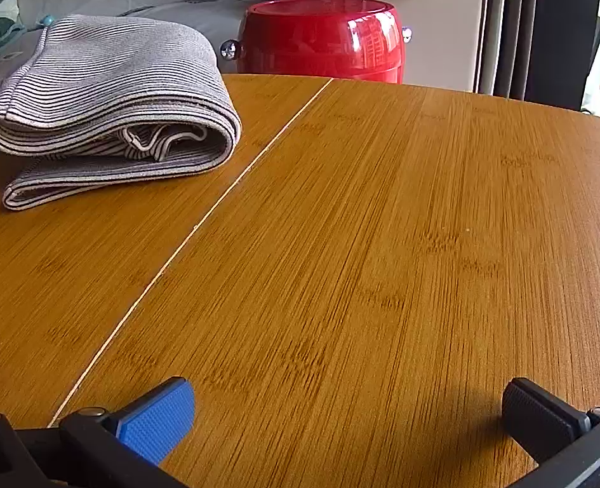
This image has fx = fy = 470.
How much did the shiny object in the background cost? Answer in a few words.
Can't tell from the photo
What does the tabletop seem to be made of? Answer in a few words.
Bamboo or similar wood
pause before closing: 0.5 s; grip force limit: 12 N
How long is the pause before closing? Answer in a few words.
0.5 s
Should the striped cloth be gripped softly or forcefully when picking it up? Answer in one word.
Softly
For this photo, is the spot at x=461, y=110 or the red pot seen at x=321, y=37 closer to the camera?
The spot at x=461, y=110.
